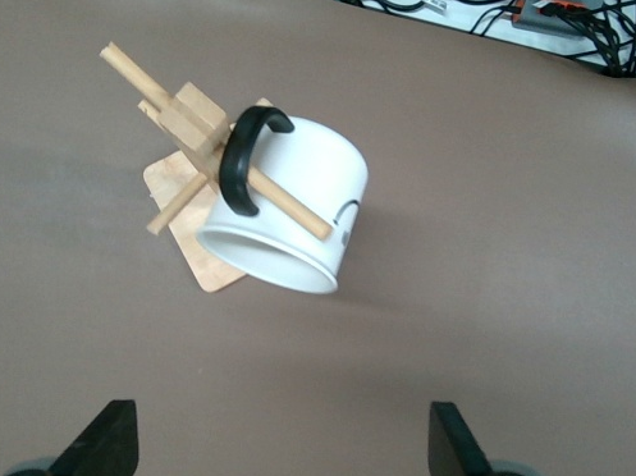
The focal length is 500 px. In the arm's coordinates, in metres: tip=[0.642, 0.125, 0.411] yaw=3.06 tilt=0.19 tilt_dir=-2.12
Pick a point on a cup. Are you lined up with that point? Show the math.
Cup: at (312, 161)
Spot straight below the gripper: (277, 323)
Offset right in the picture ~ 0.020 m
Offset up in the picture ~ 0.118 m
Picture right, in the arm's axes = (cos(yaw), sin(yaw)) = (cos(3.06), sin(3.06)) = (-0.997, 0.082)
Picture up, in the arm's axes = (-sin(yaw), cos(yaw)) = (-0.082, -0.997)
Move = offset right * picture right + offset up * picture up = 0.020 * (-0.997, 0.082) + 0.118 * (-0.082, -0.997) = (-0.030, -0.116) m
Target = tip + move = (0.642, 0.125) + (-0.030, -0.116) = (0.612, 0.009) m
Length of the move = sqrt((-0.030)**2 + (-0.116)**2) = 0.120 m
Lined up (within 0.02 m)? 0.120 >= 0.02, so no
